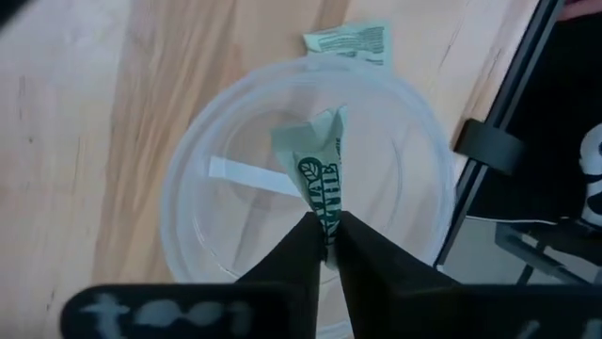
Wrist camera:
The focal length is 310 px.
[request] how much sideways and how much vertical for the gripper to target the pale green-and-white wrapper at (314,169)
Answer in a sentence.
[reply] To point right at the pale green-and-white wrapper at (314,169), I need to shift 0.6 centimeters left and 2.1 centimeters up.
